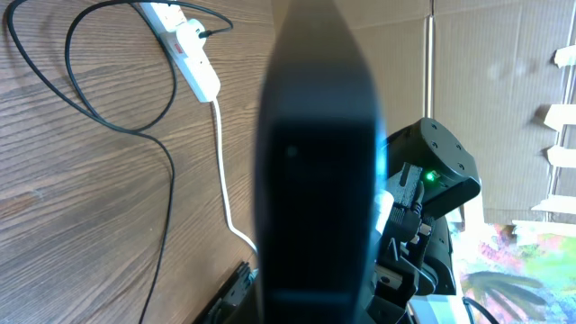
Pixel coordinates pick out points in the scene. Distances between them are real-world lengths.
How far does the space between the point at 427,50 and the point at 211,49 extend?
1.877 ft

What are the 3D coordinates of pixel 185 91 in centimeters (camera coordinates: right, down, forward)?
(-19.7, -13.6, 55.8)

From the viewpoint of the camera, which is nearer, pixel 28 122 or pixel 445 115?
pixel 28 122

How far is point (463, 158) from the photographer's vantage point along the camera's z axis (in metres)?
0.23

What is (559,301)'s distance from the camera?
36.12 inches

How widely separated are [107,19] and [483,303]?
1.31 m

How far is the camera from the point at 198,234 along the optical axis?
591 mm

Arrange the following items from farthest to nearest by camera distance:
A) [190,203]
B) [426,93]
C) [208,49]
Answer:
[426,93] > [208,49] > [190,203]

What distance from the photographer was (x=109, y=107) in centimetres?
41.7

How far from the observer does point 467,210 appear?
904 mm

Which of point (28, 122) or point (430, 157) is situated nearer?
point (430, 157)

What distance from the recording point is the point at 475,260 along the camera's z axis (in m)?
0.96

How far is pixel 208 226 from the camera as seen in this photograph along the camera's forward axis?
0.62 m

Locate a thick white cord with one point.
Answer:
[221, 171]

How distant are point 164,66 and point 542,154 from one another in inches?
37.62

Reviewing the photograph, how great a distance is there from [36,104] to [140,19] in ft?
0.70

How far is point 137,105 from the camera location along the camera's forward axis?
0.46 m

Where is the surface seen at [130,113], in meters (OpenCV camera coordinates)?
(-0.244, -0.075, 0.449)

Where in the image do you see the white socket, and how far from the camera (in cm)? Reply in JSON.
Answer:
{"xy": [192, 54], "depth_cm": 50.5}
